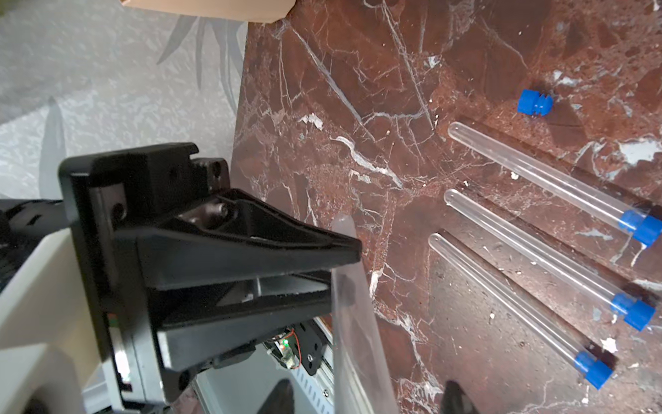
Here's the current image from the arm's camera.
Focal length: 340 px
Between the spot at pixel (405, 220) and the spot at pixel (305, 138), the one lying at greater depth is the spot at pixel (305, 138).
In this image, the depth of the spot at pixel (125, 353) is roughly 0.141 meters.
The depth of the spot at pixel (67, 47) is 0.508 meters.
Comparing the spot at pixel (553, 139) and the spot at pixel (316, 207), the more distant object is the spot at pixel (316, 207).
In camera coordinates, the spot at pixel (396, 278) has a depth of 0.364 meters.
